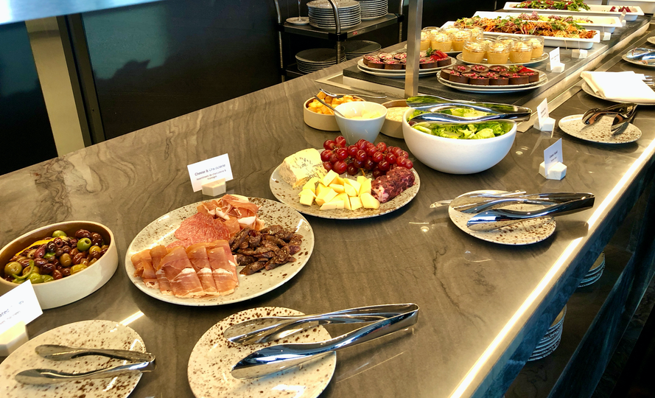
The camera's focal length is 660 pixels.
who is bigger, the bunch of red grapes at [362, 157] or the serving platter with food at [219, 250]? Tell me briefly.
The serving platter with food is physically larger.

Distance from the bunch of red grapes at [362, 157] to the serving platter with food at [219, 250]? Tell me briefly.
About 384 mm apart.

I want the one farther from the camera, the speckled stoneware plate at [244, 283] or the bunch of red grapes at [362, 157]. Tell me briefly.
The bunch of red grapes sits farther back.

